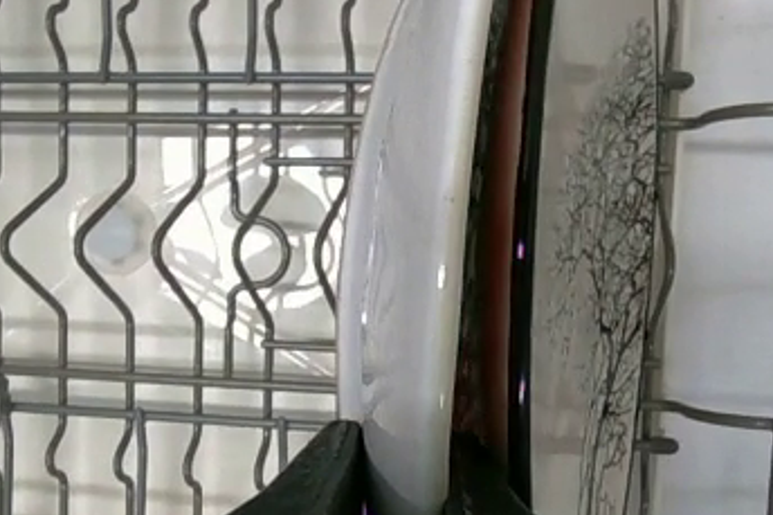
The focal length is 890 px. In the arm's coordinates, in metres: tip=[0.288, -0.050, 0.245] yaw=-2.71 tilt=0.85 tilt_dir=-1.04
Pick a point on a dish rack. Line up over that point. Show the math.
Dish rack: at (68, 34)
Going straight down, the gripper lands at: (400, 443)
Offset right in the image ≈ -0.163 m
Offset up in the image ≈ 0.131 m
Image right, in the arm's axes = (cos(yaw), sin(yaw)) = (cos(-2.71), sin(-2.71)) = (-0.908, -0.418)
Image up, in the arm's axes = (-sin(yaw), cos(yaw)) = (0.418, -0.908)
Move = offset right · image right + offset up · image up = -0.163 · (-0.908, -0.418) + 0.131 · (0.418, -0.908) = (0.203, -0.051) m
New position = tip + move = (0.288, -0.050) + (0.203, -0.051) = (0.491, -0.101) m
Length of the move = √(0.203² + (-0.051)²) = 0.209 m
Lined up before the move (within 0.02 m)? 0.209 ≥ 0.02, so no
